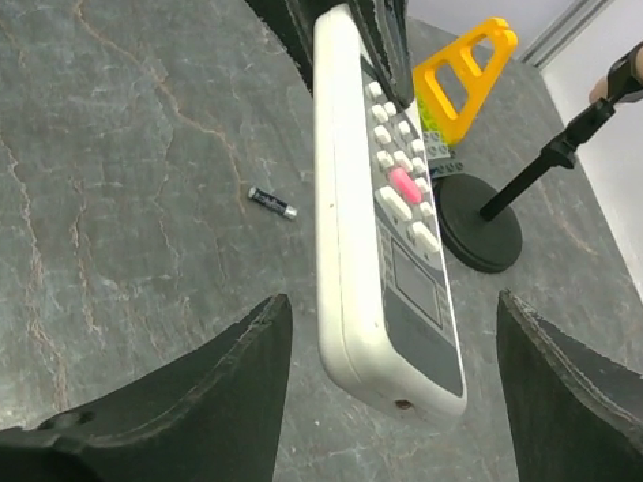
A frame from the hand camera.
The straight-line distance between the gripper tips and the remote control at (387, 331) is 0.02 metres.
